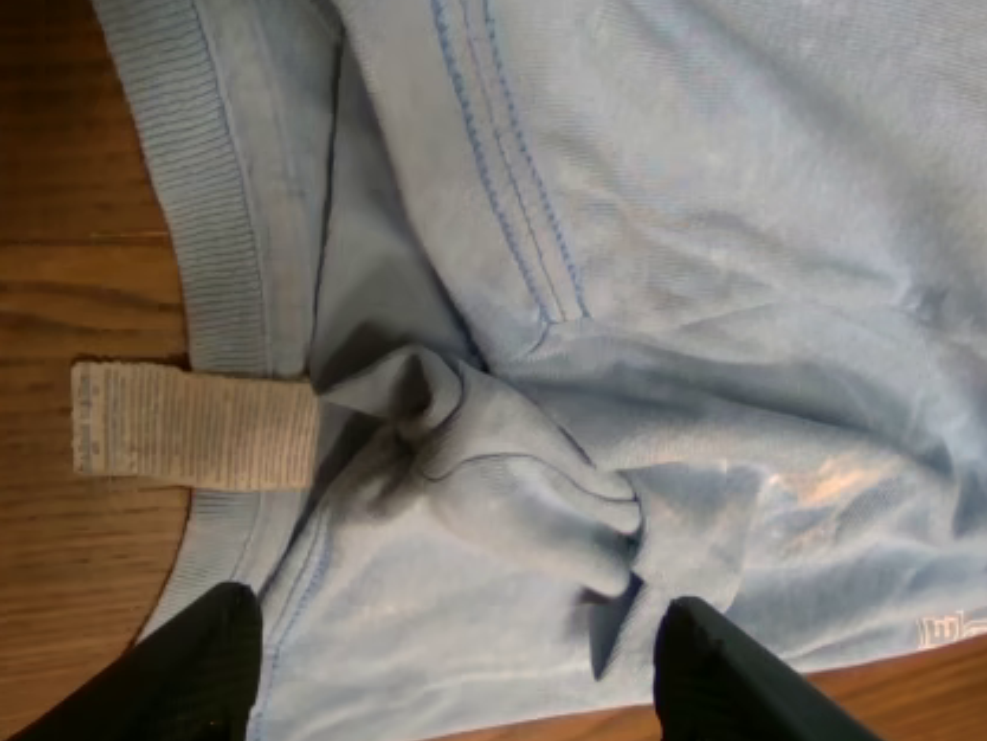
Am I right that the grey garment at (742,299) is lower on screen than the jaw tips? No.
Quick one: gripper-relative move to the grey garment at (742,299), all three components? 6.5 centimeters right, 0.5 centimeters up, 9.5 centimeters forward.
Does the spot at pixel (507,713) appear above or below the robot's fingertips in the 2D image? Below.
